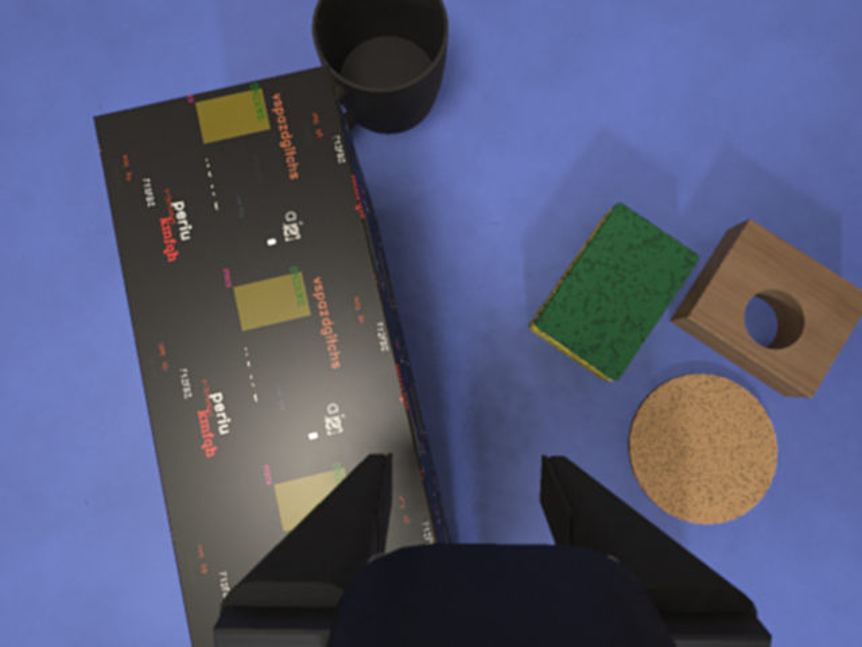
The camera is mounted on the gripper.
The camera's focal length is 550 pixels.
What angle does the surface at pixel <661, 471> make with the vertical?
About 90°.
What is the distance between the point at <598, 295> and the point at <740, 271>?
About 8.7 centimeters.
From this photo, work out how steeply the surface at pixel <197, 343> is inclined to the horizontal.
About 0°.
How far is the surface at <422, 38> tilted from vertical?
About 8°.
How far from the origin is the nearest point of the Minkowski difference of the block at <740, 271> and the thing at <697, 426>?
About 1.1 centimeters.
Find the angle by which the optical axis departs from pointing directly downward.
About 6°.
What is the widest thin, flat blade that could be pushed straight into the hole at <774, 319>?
About 3.6 centimeters.
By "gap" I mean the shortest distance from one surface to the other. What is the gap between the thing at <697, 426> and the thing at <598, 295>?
About 2.6 centimeters.
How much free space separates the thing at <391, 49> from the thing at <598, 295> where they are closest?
About 12.9 centimeters.
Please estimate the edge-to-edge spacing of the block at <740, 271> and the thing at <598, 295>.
About 1.2 centimeters.
